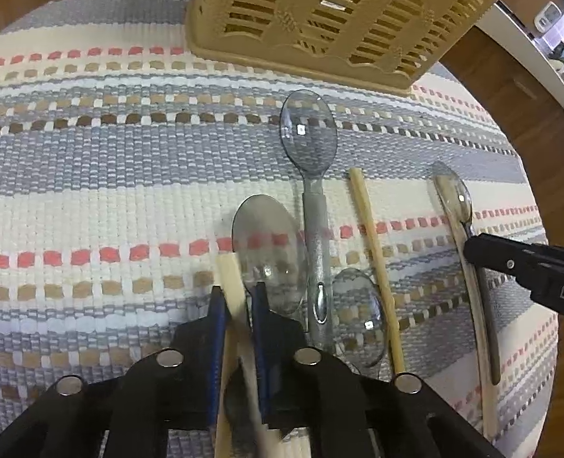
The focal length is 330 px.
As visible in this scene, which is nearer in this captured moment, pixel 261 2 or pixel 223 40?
pixel 261 2

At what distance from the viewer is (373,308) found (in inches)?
6.40

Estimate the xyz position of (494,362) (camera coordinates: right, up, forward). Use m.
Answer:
(0.158, -0.097, 0.186)

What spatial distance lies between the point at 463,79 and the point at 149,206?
0.592 metres

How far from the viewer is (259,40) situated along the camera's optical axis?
0.562ft

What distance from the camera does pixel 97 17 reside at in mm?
156

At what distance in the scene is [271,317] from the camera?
10.4 cm

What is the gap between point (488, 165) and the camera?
0.894 ft

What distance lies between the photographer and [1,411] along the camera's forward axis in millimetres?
78

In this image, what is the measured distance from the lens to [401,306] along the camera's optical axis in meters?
0.171

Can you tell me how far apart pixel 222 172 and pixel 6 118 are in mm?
122

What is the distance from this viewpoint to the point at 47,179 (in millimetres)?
118

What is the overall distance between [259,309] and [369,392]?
4.8 centimetres

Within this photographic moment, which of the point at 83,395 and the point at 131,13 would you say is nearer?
the point at 83,395

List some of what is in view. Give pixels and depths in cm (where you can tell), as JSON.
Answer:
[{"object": "grey spoon", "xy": [309, 136], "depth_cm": 17.2}, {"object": "small clear spoon", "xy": [362, 315]}, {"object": "pale chopstick", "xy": [230, 275], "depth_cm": 12.6}, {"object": "striped tablecloth", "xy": [56, 193], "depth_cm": 11.8}]

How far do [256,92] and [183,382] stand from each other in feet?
0.531

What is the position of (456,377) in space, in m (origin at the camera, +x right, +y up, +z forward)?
(0.116, -0.096, 0.173)

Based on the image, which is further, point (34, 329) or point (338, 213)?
point (338, 213)
